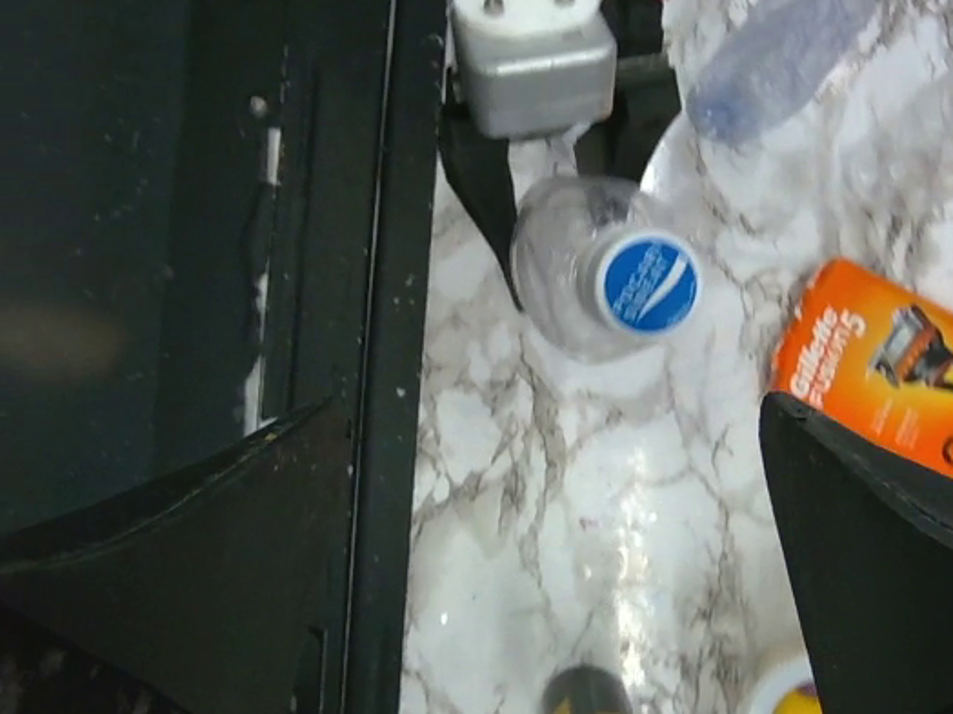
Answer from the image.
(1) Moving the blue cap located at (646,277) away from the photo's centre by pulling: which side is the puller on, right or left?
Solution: Right.
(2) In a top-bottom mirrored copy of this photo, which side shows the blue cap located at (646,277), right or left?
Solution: Right.
